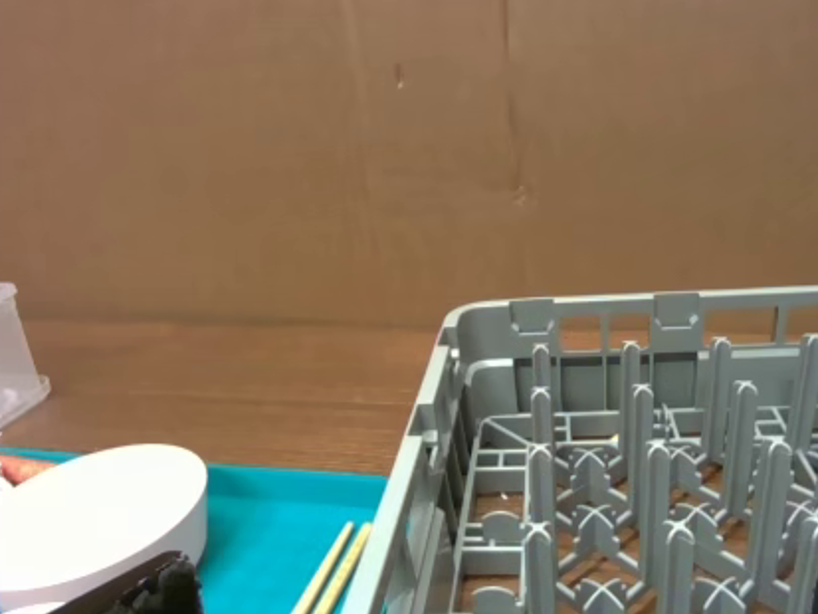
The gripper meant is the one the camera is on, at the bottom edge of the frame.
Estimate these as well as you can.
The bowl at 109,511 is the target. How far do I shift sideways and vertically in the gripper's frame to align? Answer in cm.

23.2 cm left, 16.8 cm down.

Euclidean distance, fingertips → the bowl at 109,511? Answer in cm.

36.5 cm.

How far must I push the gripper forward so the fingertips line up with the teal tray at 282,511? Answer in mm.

257 mm.

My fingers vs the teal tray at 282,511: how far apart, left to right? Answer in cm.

14.3 cm left.

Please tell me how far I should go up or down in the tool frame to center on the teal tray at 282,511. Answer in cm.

19.0 cm down.

